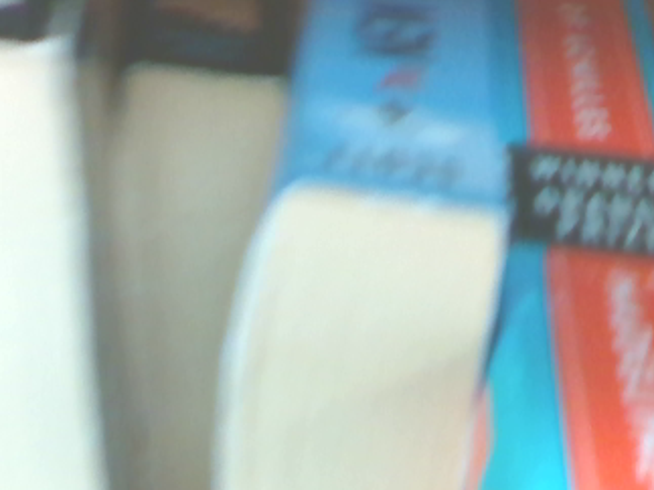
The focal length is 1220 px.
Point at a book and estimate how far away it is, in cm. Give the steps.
Position in the image: (373, 258)
Endpoints: (221, 395), (469, 414)
Size in pixels = √((469 - 221)² + (414 - 395)²) = 249 px
True size ≈ 2.5 cm
Distance from the camera = focal length × true size / size in pixels = 1220 × 2.5 / 249 = 12.2 cm
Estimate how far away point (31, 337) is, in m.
0.146
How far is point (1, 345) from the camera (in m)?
0.147
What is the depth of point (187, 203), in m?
0.212
